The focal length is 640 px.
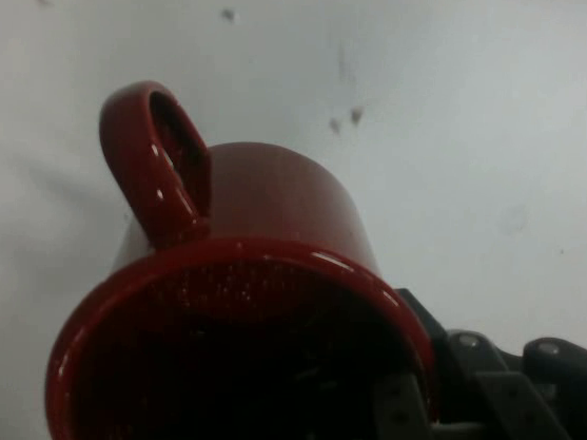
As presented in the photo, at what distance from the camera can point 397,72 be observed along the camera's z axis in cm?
31.9

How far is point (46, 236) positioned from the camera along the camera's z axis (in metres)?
0.30

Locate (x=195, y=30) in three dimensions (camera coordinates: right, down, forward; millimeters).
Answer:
(-48, -93, 309)

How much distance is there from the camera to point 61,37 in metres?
0.30

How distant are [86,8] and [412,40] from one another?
15.9cm

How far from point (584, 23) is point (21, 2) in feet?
0.91

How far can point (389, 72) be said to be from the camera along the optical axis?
0.32 meters

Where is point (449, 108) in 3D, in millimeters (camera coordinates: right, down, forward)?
(78, -56, 322)

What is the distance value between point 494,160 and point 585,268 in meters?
0.07

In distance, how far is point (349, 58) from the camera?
1.038 feet

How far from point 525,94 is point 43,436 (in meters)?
0.29

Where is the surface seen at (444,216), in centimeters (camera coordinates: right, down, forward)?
(7.6, -0.2, 32.3)

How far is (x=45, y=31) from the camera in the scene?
30.2cm

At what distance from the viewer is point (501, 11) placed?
323 millimetres

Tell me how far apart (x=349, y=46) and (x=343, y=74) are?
1.4 centimetres

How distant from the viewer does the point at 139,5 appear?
30.6 centimetres

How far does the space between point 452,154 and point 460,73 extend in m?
0.04

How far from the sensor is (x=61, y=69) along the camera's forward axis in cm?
30.4
